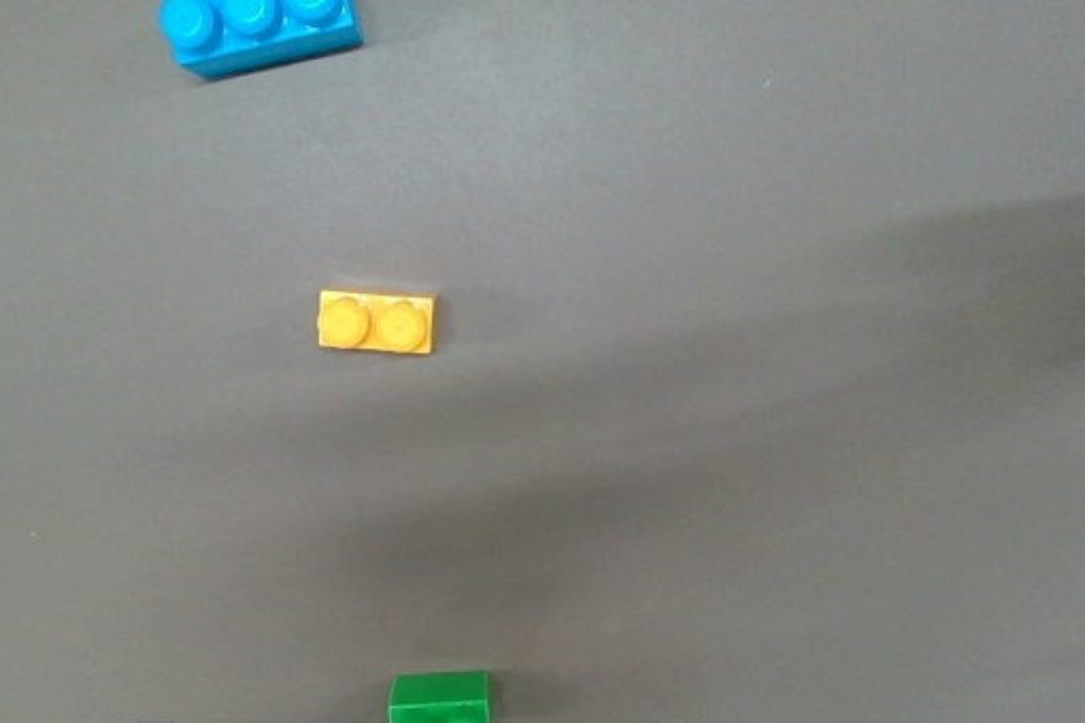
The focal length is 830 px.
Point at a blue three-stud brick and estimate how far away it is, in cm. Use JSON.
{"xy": [258, 18], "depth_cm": 40.4}
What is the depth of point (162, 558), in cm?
52.8
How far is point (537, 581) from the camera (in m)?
0.53
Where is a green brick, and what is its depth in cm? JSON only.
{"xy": [437, 715], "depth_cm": 51.3}
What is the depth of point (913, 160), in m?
0.47
